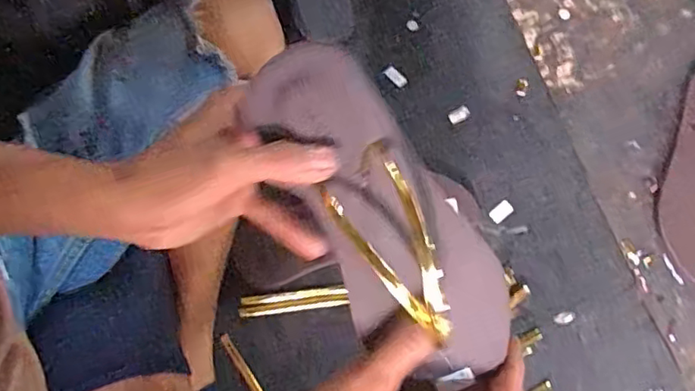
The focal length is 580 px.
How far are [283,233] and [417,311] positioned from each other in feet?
0.346

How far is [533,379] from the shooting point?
1.856 ft

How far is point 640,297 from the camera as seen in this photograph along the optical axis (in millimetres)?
594

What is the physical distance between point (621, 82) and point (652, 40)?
0.235ft

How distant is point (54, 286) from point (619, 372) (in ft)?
1.722

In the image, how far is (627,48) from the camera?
67.0cm

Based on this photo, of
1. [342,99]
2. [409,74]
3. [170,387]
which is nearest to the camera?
[342,99]

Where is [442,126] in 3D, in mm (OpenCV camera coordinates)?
(104, -76, 635)

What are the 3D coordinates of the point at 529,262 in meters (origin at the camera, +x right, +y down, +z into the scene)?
(0.185, 0.068, 0.596)

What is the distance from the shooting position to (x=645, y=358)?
22.78 inches

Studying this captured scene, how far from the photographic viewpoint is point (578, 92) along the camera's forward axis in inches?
25.83

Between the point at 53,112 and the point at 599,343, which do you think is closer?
the point at 53,112

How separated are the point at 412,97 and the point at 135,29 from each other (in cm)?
29.6

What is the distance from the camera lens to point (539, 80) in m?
0.657

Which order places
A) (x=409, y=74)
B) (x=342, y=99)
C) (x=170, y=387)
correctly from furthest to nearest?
(x=409, y=74) > (x=170, y=387) > (x=342, y=99)

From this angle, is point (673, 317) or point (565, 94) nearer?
point (673, 317)

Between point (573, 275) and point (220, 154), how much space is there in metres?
0.419

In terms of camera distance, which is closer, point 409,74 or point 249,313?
point 249,313

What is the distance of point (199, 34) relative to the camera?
50.3cm

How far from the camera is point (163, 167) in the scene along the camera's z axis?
0.331 metres

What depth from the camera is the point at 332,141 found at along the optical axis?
0.334 m

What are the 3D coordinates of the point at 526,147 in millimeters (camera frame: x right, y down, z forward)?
(194, -52, 631)

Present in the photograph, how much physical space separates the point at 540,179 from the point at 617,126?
0.365 ft
